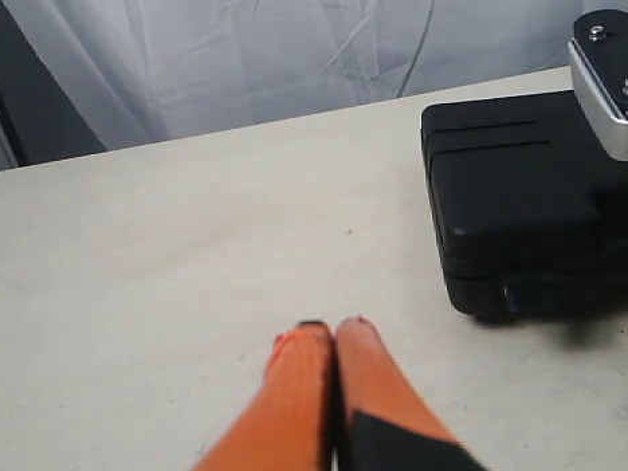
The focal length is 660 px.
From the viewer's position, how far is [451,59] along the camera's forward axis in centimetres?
80.6

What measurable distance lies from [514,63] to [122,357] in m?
0.609

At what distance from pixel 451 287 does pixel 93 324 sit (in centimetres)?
24.7

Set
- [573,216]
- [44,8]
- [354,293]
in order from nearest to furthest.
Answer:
[573,216] < [354,293] < [44,8]

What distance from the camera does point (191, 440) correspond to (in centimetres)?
37.0

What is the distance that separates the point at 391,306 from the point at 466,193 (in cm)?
9.1

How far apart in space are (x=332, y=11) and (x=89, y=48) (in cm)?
28.7

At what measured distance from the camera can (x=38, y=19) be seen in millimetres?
752

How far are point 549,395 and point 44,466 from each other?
0.895ft

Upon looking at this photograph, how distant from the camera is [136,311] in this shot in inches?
18.49

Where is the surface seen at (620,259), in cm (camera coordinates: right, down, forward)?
(16.9, 1.3, 36.6)

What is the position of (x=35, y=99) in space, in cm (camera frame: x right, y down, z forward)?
(-36.3, -17.8, 86.6)

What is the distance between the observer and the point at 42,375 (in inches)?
16.88

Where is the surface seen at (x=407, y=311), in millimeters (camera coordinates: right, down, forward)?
(60, 49, 428)

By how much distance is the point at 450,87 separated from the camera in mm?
807

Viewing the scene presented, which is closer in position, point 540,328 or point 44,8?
point 540,328

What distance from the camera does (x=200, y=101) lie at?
2.656 ft

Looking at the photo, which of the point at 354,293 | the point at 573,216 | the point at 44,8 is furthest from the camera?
the point at 44,8

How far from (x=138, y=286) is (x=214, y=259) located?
5.8 centimetres

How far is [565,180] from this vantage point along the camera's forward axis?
394 millimetres

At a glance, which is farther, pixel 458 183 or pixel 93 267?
pixel 93 267

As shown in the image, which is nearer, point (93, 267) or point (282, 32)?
point (93, 267)

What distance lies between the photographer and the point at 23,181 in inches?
26.80
